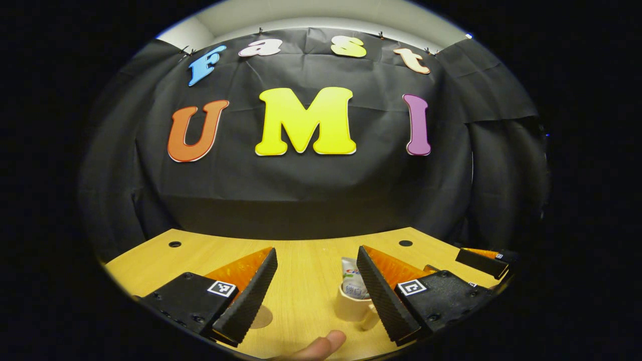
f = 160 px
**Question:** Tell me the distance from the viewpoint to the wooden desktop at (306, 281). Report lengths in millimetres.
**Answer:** 331

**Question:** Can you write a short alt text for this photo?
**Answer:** A fisheye view of an open gripper over a wooden table, with colourful letters on a black backdrop behind it.

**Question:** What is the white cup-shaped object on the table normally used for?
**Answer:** It is normally used for holding drinks.

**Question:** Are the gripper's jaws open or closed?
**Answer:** Open

